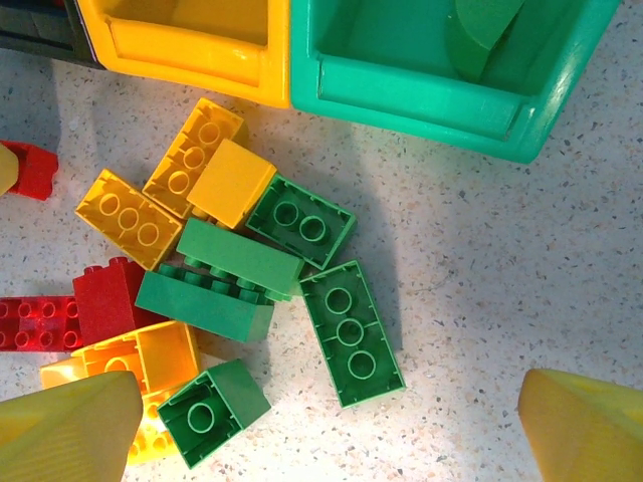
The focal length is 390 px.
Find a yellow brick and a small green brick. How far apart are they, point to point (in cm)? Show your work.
Yellow brick: at (211, 125), depth ≈ 22.0 cm
Small green brick: at (231, 311), depth ≈ 19.1 cm
Offset in the image plane ≈ 10.1 cm
Depth offset = 22.0 - 19.1 = 2.9 cm
Distance = √(offset in the image plane² + depth offset²) = √(10.1² + 2.9²) = 10.5 cm
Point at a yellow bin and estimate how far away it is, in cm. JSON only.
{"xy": [222, 45], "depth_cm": 19.7}
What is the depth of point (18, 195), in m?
0.264
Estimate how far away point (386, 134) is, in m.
0.221
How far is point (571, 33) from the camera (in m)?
0.141
